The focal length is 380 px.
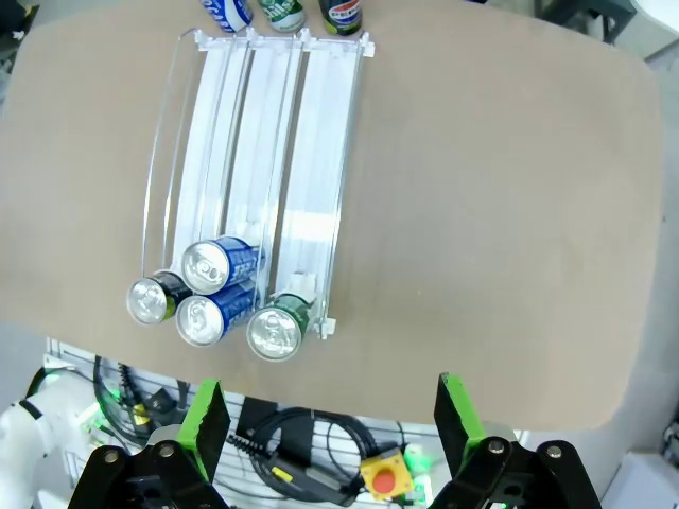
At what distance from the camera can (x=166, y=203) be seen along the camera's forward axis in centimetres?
49.2

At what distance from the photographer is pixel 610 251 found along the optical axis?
0.451 m

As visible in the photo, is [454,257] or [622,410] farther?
[622,410]

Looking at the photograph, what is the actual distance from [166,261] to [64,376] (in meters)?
0.465

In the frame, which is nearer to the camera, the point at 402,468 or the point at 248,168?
the point at 248,168

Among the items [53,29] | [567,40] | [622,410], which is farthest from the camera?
[622,410]

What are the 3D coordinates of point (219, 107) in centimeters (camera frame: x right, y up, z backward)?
(-16.2, 20.8, -46.8)

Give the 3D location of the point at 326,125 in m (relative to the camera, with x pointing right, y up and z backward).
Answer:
(-0.018, 0.172, -0.459)

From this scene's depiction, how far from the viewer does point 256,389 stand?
1.668 feet

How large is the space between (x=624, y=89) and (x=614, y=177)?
5.75 inches

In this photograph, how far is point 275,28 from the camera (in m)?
0.445

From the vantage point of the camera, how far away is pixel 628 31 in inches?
45.45

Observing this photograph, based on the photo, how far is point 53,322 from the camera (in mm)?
531

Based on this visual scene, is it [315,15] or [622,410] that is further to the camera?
[622,410]

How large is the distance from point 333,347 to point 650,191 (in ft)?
1.715

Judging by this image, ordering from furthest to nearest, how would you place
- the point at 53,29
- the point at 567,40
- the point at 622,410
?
1. the point at 622,410
2. the point at 53,29
3. the point at 567,40

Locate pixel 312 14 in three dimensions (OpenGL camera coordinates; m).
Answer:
(-0.039, 0.342, -0.450)

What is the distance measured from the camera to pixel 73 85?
48.8 centimetres

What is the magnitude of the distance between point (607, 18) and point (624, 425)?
1814 mm

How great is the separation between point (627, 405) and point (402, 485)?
147.0 cm

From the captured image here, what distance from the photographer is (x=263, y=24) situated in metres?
0.459

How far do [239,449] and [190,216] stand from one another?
0.466 meters

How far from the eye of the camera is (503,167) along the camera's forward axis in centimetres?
45.3
